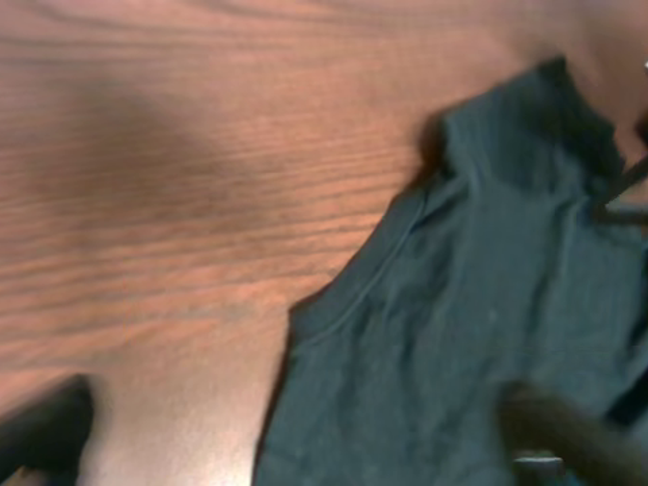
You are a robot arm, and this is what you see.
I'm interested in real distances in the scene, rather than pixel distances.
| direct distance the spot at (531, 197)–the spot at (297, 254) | 0.219 m |
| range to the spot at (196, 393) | 0.255 m |
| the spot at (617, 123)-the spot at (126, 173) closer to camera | the spot at (126, 173) |
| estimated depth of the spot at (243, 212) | 0.291 m |
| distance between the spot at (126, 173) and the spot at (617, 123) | 0.458 m |
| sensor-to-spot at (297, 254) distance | 0.298 m |
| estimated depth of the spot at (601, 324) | 0.375 m |
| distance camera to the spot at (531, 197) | 0.385 m |
